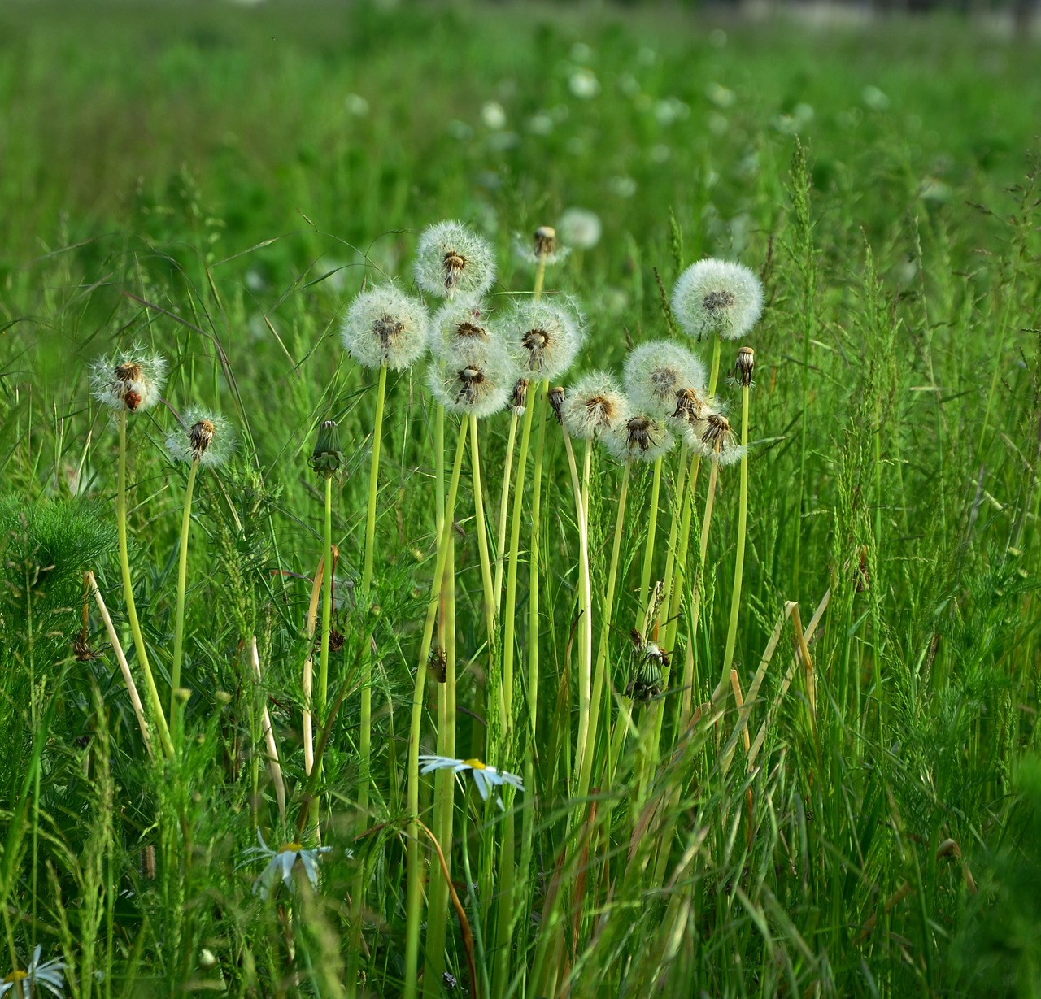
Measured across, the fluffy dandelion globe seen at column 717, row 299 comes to 1.7 inches.
